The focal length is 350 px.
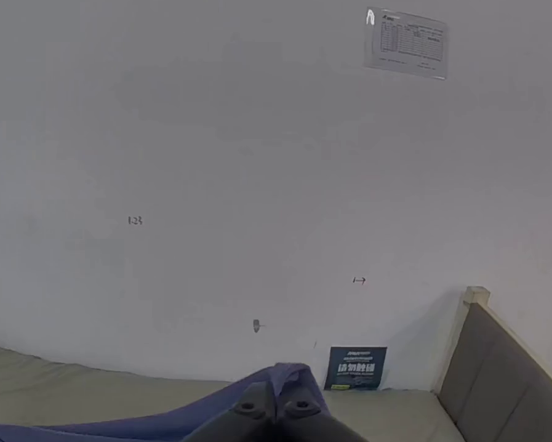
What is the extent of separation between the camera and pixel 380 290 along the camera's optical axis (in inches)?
36.71

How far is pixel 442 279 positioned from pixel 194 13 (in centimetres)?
98.0

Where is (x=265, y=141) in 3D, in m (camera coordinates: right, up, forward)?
(-0.026, 0.195, 0.839)

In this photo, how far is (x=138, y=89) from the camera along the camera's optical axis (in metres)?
0.80

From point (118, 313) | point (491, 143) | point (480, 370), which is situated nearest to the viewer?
point (480, 370)

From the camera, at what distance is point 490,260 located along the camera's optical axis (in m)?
0.92

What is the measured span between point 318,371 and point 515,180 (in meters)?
0.82

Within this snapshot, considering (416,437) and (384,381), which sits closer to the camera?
(416,437)

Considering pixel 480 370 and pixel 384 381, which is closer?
pixel 480 370

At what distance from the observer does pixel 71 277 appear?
91.3 centimetres

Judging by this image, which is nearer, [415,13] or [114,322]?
[415,13]

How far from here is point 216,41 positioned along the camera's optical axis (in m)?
0.78

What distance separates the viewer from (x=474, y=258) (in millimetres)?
913

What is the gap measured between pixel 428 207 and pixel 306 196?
333 mm

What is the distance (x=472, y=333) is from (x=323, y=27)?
87.2 cm

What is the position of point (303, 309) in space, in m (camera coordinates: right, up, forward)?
(0.075, -0.244, 0.943)

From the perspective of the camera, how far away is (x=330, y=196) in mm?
871

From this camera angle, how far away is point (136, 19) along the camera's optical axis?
2.482 feet

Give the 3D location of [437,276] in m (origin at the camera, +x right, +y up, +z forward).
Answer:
(0.464, -0.156, 0.923)

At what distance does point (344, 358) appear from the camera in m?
0.98

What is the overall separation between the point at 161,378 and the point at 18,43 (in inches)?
42.72

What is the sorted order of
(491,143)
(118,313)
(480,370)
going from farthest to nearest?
(118,313) > (491,143) > (480,370)

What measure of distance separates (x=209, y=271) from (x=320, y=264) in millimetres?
296
